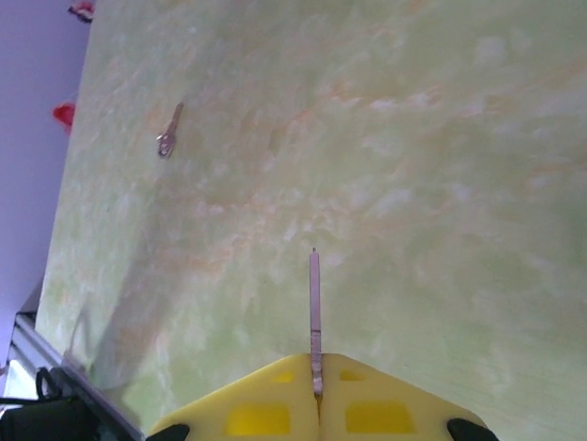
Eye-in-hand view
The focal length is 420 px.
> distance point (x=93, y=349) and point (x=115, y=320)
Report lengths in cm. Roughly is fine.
It comes to 6 cm.
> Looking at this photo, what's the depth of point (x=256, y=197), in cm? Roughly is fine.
About 29 cm.
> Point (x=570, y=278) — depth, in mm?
That's 151 mm.
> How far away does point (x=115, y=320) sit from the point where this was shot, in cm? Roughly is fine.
It's 41 cm away.
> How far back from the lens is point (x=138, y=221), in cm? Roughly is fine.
Depth: 41 cm.
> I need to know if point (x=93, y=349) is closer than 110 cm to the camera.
Yep.
